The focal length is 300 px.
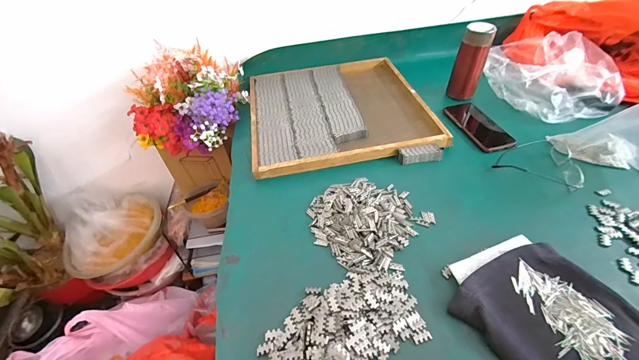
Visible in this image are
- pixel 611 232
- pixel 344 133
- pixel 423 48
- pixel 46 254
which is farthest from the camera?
pixel 46 254

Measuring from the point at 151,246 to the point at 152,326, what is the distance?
22.3 centimetres

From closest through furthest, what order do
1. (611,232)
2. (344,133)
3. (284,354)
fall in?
(284,354)
(611,232)
(344,133)

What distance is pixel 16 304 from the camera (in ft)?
3.475

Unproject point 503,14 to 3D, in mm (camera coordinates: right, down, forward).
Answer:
(496, -446, 808)

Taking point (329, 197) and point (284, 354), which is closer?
point (284, 354)

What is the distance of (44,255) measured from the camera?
1023 millimetres

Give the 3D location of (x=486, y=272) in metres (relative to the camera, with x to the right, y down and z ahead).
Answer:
(0.229, 0.126, 0.409)

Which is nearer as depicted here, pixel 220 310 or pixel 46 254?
pixel 220 310

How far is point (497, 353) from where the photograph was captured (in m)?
0.348

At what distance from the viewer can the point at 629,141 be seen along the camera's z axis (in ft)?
1.643

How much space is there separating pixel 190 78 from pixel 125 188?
0.488 metres

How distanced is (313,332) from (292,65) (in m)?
0.715

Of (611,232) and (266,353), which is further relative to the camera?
(611,232)

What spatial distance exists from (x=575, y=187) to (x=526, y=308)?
9.99 inches

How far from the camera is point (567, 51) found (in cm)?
70.1

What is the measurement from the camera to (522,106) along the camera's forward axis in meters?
0.673

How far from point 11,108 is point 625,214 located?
140.4 centimetres

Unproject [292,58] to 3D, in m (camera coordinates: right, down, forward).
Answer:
(-0.077, -0.343, 0.845)

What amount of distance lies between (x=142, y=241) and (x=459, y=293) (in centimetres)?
86.5

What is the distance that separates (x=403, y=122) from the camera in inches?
26.64

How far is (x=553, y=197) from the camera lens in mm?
502

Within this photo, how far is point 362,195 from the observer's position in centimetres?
52.1
